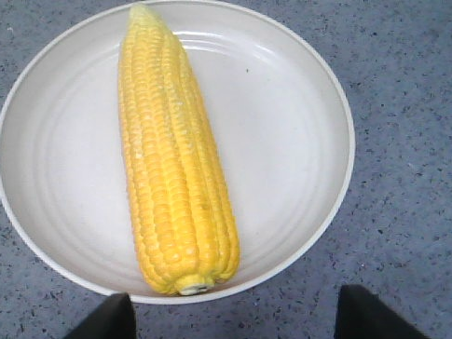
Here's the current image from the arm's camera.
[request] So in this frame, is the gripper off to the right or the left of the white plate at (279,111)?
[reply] left
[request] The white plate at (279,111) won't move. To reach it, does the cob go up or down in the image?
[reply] up
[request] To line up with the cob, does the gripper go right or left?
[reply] left
